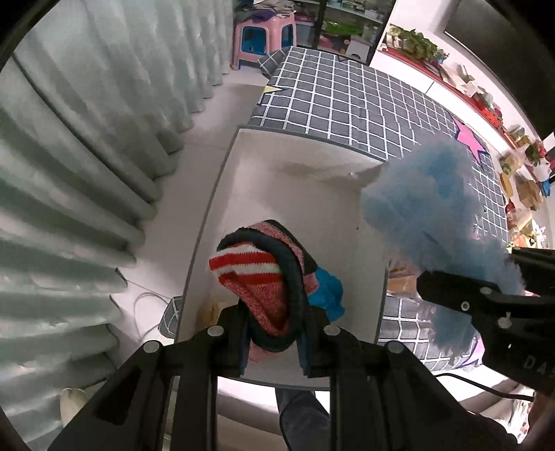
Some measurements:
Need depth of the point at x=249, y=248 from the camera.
9 cm.
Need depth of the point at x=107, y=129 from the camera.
36 cm.
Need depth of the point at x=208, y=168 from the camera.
90 cm.
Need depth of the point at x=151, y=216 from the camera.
71 cm.
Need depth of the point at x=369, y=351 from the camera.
7 cm.
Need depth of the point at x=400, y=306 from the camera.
30 cm.
